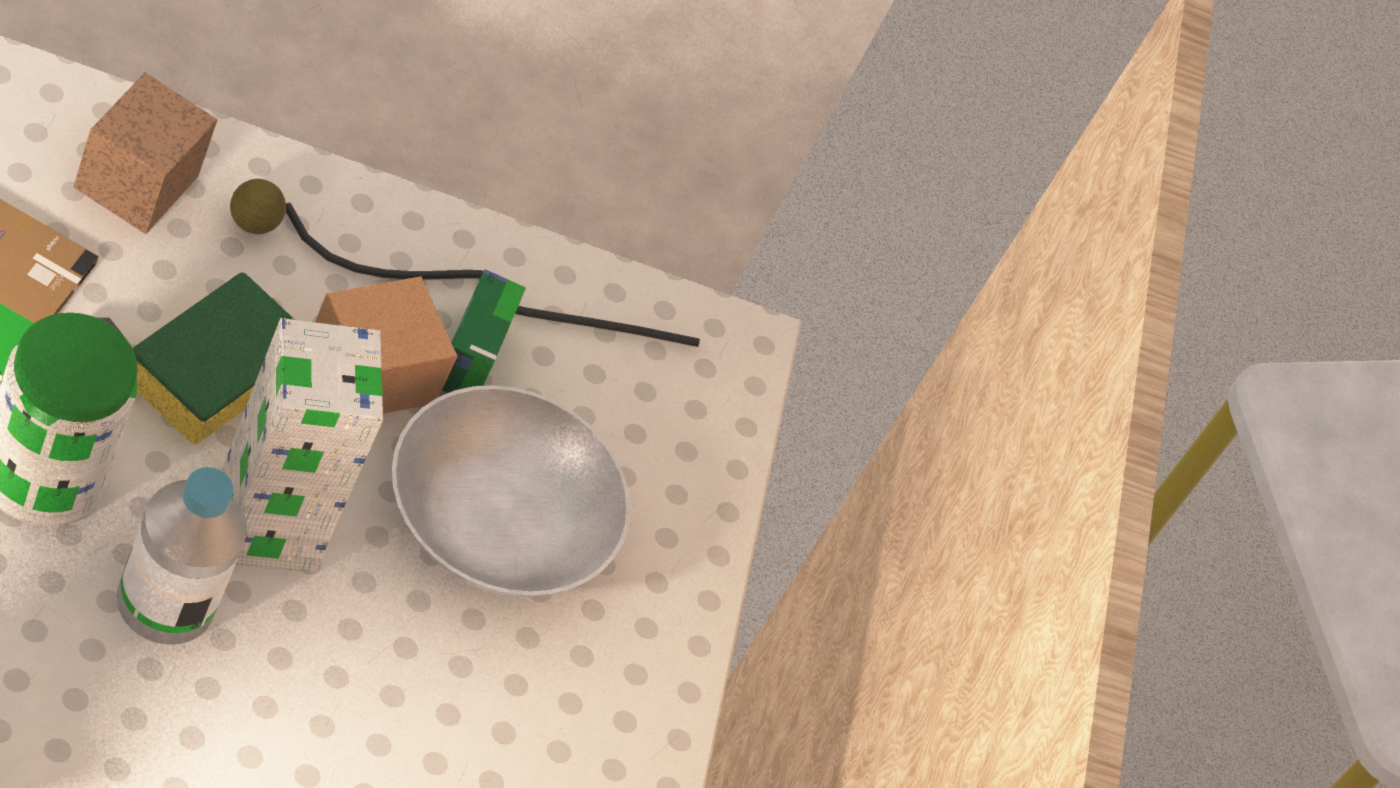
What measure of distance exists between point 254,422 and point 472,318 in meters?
0.24

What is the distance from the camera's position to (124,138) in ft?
8.06

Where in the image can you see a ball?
[258,206]

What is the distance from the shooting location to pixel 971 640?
2.28 meters

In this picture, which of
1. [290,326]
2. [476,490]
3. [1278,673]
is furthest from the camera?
[1278,673]

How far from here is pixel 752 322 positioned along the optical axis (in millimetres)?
2634

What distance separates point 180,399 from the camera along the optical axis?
2.39 meters

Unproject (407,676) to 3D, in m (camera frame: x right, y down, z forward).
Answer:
(-0.196, 0.189, 2.365)

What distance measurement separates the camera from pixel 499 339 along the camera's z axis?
2483mm

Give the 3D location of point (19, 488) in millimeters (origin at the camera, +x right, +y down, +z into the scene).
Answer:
(-444, 62, 2304)

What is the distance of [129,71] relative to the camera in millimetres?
3032

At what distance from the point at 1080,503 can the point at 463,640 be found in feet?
1.58

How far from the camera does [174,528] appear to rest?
2237 millimetres

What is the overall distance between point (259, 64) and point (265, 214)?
51.9 centimetres

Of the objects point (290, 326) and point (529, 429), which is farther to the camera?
point (529, 429)

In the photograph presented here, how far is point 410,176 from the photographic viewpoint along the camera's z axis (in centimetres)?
307.4

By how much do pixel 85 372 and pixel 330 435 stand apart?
0.16m
